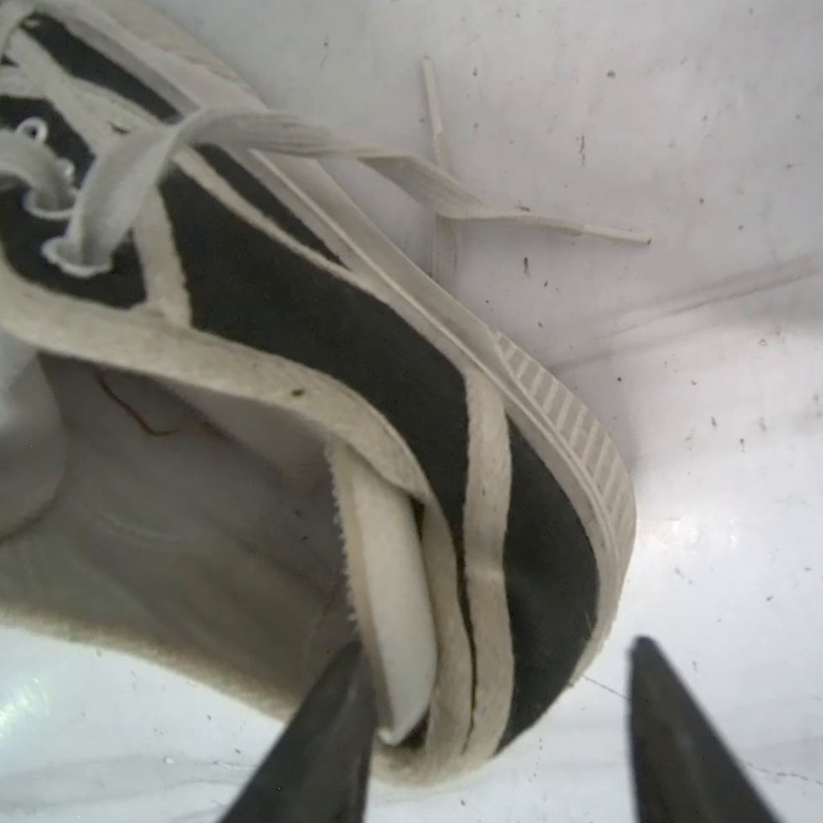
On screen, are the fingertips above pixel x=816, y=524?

No.

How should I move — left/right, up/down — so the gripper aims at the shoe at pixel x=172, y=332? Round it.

Left: 0.05m, up: 0.05m.

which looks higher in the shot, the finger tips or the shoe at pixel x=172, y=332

The shoe at pixel x=172, y=332.

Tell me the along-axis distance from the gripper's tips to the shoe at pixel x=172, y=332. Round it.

About 0.01m.

